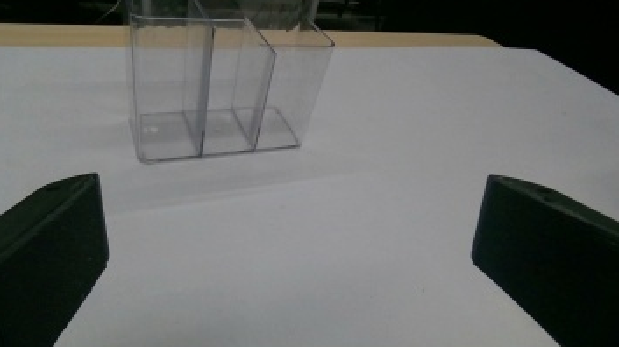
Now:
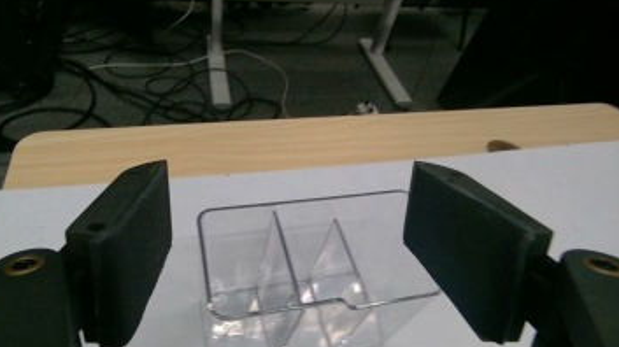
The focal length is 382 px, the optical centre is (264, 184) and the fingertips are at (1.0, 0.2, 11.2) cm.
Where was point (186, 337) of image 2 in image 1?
[117, 140]
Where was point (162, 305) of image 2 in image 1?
[92, 121]
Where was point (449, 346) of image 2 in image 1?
[357, 149]
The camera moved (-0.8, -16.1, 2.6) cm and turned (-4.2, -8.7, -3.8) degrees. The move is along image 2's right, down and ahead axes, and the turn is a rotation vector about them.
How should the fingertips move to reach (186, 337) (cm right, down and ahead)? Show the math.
Match in image 1: (117, 140)
Lens distortion: small
Corrected for the turn = (117, 140) rotated by (4.2, 8.7, 3.8) degrees = (183, 106)
Disparity in y = 106 - 337 = -231 px
Pixels from centre = 106 - 184 = -78 px
Depth = (focal length * move down - pixels from centre * move ahead) / disparity = (382 * (-16.1) - (-78) * 2.6) / (-231) = (-6150.2 - (-202.8)) / (-231) = -5947.4 / (-231) = 25.7 cm
Right of the camera = (x - centre x) * depth / focal length = (186 - 264) * 25.7 / 382 = -5.2 cm
Down from the camera = (y - centre y) * depth / focal length = (337 - 184) * 25.7 / 382 = 10.3 cm
Offset = (right, down, depth) - fingertips = (-5.2, 10.3, 25.7) - (1.0, 0.2, 11.2) = (-6.2, 10.1, 14.5) cm
Is that point where the fingertips would close? no
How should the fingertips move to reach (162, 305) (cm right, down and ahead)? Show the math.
Match in image 1: (92, 121)
Lens distortion: small
Corrected for the turn = (92, 121) rotated by (4.2, 8.7, 3.8) degrees = (161, 87)
Disparity in y = 87 - 305 = -218 px
Pixels from centre = 87 - 184 = -97 px
Depth = (focal length * move down - pixels from centre * move ahead) / disparity = (382 * (-16.1) - (-97) * 2.6) / (-218) = (-6150.2 - (-252.2)) / (-218) = -5898 / (-218) = 27.1 cm
Right of the camera = (x - centre x) * depth / focal length = (162 - 264) * 27.1 / 382 = -7.2 cm
Down from the camera = (y - centre y) * depth / focal length = (305 - 184) * 27.1 / 382 = 8.6 cm
Offset = (right, down, depth) - fingertips = (-7.2, 8.6, 27.1) - (1.0, 0.2, 11.2) = (-8.2, 8.4, 15.9) cm
Is that point where the fingertips would close? no
